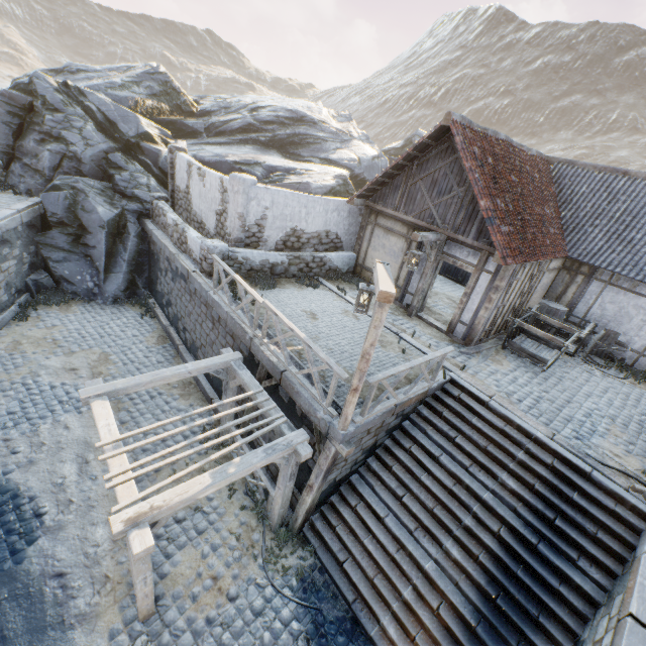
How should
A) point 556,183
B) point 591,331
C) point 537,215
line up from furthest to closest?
point 556,183 > point 591,331 > point 537,215

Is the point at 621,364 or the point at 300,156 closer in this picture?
the point at 621,364

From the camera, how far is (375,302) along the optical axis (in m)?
5.49

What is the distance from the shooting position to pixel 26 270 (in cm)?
1297

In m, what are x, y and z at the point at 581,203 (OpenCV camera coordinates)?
(9.73, -4.49, 12.13)

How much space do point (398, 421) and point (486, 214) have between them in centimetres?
577

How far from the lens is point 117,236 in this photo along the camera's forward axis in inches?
567

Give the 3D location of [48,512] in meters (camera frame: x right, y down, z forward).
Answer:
(-5.89, 4.07, 6.94)

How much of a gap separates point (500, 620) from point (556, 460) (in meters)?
3.24

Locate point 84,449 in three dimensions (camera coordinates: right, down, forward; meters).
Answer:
(-6.13, 3.25, 8.29)

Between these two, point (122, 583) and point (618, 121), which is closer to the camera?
point (122, 583)

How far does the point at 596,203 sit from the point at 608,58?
102652mm

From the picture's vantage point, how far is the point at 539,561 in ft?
20.1

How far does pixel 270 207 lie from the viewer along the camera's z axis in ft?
36.1

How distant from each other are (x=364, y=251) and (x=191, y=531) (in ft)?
34.5

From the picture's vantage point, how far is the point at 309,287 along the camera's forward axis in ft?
39.1

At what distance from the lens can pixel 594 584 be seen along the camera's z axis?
19.0ft

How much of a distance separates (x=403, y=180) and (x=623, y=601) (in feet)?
35.6

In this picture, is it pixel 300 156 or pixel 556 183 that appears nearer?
pixel 556 183

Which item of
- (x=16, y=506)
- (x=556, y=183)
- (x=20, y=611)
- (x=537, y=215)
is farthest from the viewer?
(x=556, y=183)

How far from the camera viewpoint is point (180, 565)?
21.7 feet

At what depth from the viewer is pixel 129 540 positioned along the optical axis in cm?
425

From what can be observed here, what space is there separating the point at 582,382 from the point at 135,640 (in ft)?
41.2
